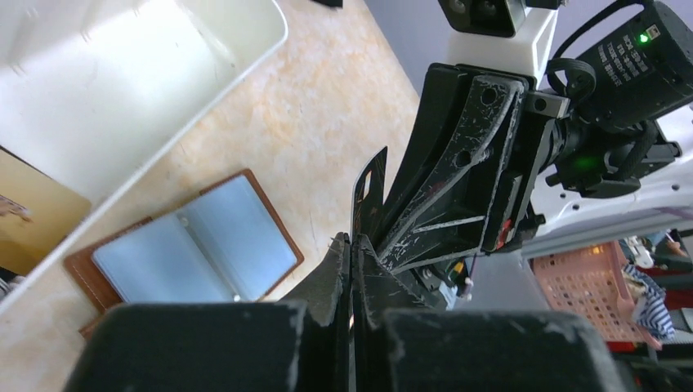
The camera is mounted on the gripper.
What's the distance from my viewpoint to the point at [485, 155]? (in cm) Return JSON. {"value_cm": 18.5}
The point at [435, 198]: less than 9 centimetres from camera? Return JSON. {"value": false}
how about the point at [116, 242], is it farther than 9.9 centimetres from the camera
Return JSON. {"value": true}
Depth order question: does the point at [60, 80] come after the point at [328, 272] going away from the camera? Return JSON. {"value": true}
Which is the more distant of the point at [248, 190] and the point at [620, 337]? Return JSON. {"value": "point at [620, 337]"}
